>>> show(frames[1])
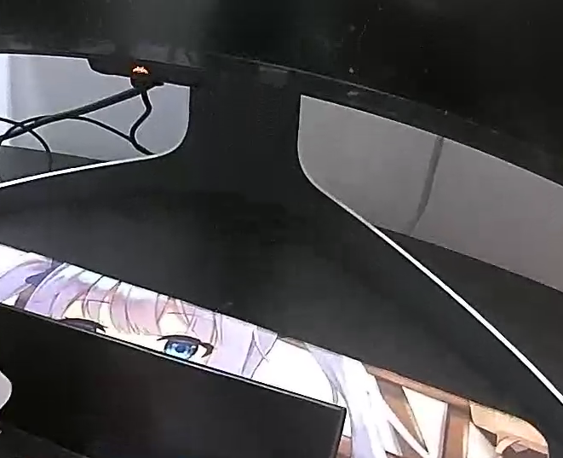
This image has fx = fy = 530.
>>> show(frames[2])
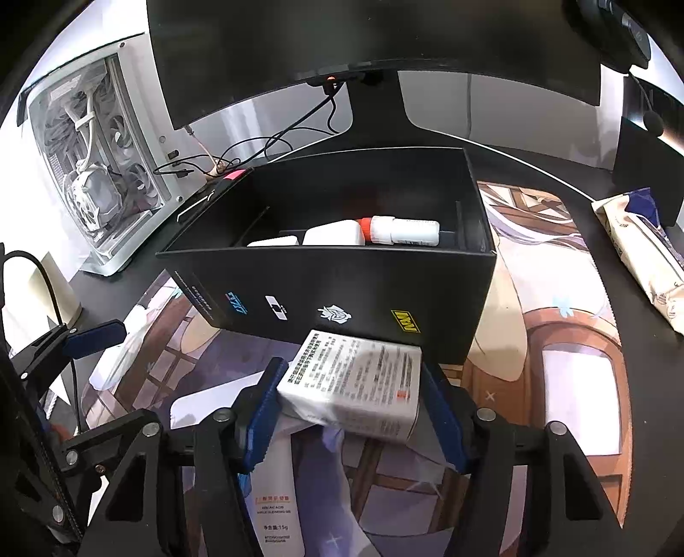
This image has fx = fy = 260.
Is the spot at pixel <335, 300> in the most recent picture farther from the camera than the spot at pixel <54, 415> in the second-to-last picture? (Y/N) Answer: N.
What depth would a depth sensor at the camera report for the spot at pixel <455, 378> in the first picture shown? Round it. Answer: 28 centimetres.
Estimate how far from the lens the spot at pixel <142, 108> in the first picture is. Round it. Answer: 46 centimetres.
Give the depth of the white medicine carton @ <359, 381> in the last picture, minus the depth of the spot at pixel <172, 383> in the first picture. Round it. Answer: -6 centimetres.
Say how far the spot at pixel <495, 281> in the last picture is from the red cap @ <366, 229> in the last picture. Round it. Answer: 10 centimetres.
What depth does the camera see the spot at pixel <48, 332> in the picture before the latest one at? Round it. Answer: 16 centimetres.
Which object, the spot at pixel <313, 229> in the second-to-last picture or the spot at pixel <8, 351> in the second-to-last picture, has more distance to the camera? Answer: The spot at pixel <313, 229> in the second-to-last picture.
